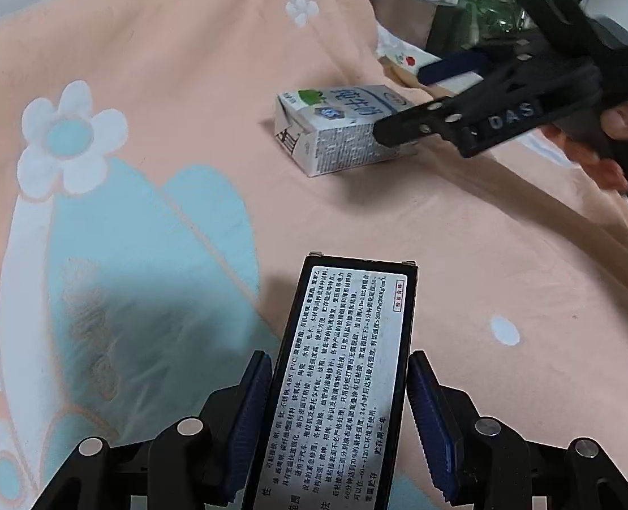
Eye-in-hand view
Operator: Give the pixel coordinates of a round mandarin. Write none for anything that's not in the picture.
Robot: none
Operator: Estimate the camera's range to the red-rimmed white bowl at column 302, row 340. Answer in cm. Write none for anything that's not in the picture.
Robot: none
Operator: Looking at this photo, what's the depth of the black box at column 330, row 415, in cm? Write none for anything that's not in the picture.
Robot: Maybe 9.7 cm.
Operator: Distance between point column 371, row 253 and point column 147, row 271 please
Answer in cm.
Robot: About 13.1 cm.
Operator: Along the viewing direction, how far away is point column 305, row 26, in cm?
Robot: 29.5 cm or so.
